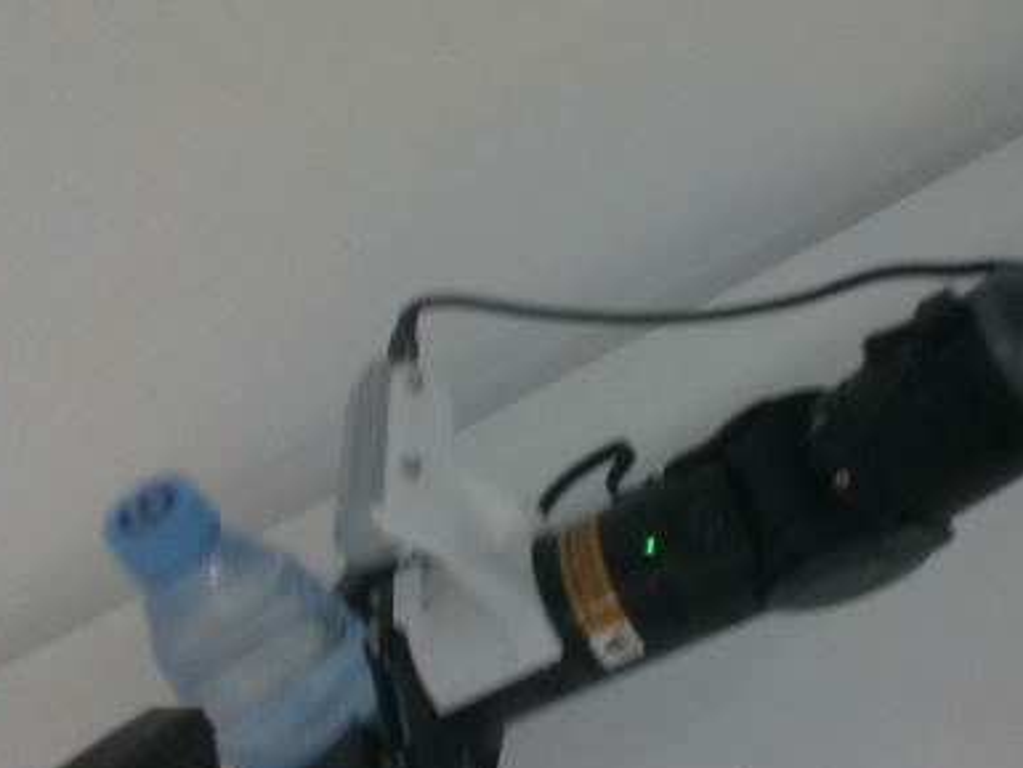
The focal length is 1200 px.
Along its longest axis, the bottle measures 10.3 centimeters.
